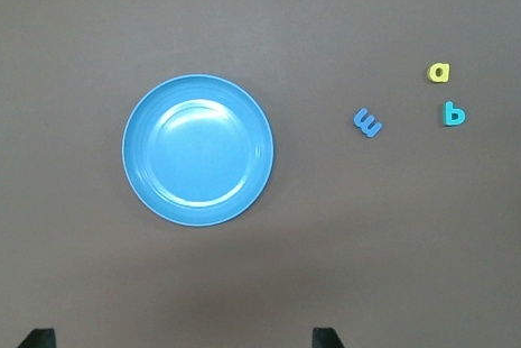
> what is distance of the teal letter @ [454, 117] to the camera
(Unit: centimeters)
57.7 cm.
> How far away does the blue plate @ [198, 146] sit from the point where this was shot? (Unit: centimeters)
58.4 cm.
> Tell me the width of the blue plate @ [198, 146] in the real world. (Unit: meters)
0.198 m.
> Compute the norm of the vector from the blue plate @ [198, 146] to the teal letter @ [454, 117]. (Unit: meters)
0.344 m.
